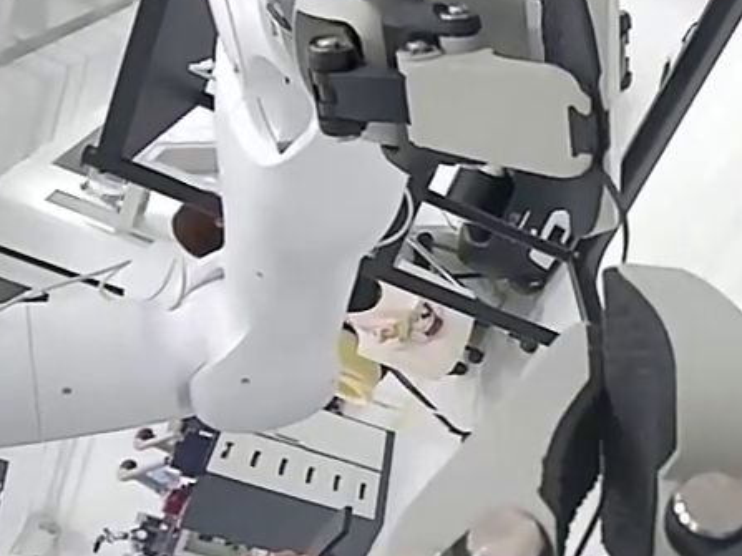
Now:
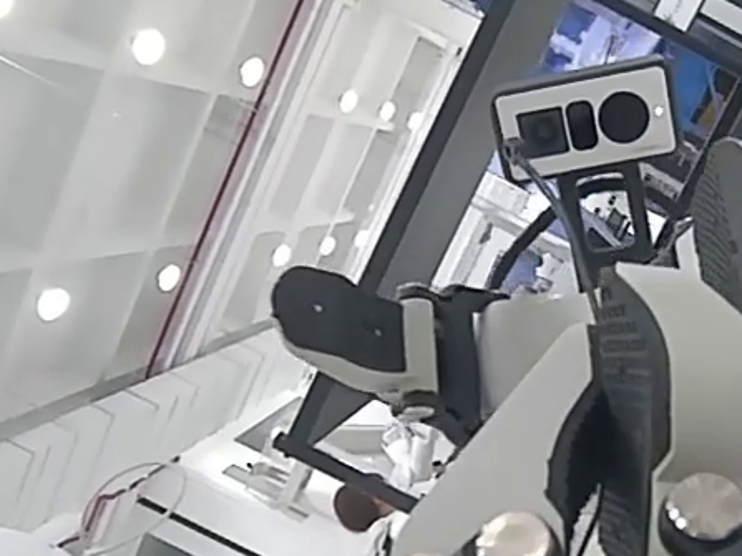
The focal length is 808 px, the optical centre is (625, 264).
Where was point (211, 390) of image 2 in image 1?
[14, 108]
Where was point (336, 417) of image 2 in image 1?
[152, 127]
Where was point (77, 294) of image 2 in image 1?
out of view
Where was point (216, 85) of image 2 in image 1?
out of view
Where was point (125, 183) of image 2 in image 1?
out of view
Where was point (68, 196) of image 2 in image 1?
out of view
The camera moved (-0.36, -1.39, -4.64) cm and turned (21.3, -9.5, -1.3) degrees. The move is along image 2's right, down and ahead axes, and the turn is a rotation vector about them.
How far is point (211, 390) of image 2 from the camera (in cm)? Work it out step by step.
Same point in image 1: (14, 108)
Lens distortion: too large to triangulate
Depth ≈ 504.3 cm
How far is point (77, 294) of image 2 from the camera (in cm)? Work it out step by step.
Same point in image 1: out of view, so can't triangulate
Depth ≈ 410.4 cm
